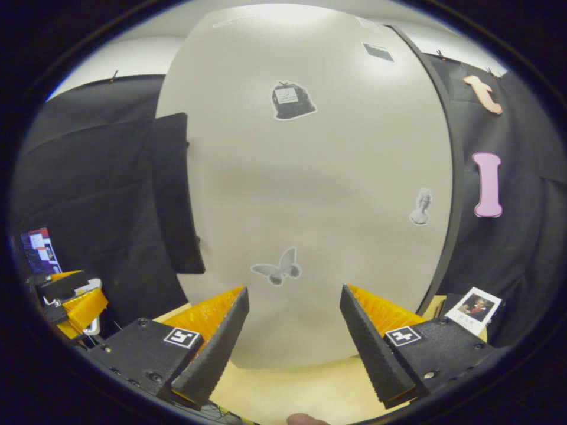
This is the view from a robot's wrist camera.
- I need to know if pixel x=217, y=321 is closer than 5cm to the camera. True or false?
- false
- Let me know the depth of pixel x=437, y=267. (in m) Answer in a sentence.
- In camera coordinates, pixel x=437, y=267 has a depth of 0.208m.
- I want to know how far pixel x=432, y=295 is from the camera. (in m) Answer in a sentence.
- Along the camera's viewing axis, pixel x=432, y=295 is 0.221m out.
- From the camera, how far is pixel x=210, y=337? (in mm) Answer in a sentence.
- Pixel x=210, y=337 has a depth from the camera of 73mm.
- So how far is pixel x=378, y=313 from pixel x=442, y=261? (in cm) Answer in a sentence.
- The Euclidean distance from pixel x=378, y=313 to pixel x=442, y=261 measures 21.9cm.
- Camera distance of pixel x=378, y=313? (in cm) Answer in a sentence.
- Relative to the camera, pixel x=378, y=313 sits at a depth of 9.0cm.
